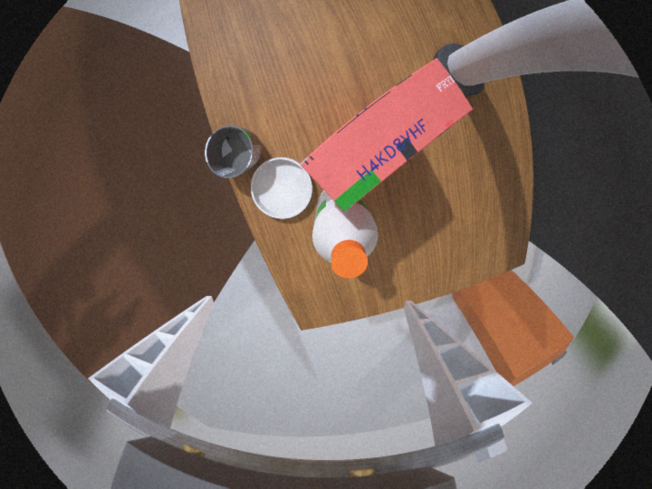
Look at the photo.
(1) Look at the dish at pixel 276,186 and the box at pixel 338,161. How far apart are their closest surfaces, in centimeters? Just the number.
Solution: 2.3
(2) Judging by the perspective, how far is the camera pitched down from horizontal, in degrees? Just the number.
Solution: 64
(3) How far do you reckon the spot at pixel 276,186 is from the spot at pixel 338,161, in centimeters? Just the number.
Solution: 19.1
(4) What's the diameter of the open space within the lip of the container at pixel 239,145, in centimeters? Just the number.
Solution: 6.7
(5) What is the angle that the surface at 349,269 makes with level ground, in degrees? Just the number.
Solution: 0
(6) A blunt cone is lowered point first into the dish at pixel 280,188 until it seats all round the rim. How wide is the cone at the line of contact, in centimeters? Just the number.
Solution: 8.6
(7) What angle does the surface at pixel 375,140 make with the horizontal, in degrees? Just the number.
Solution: 0
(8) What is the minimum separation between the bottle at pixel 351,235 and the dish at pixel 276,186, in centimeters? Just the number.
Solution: 1.2
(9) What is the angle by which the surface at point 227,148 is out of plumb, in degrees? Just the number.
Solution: 90
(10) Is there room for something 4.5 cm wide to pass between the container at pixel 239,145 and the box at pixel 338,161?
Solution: yes
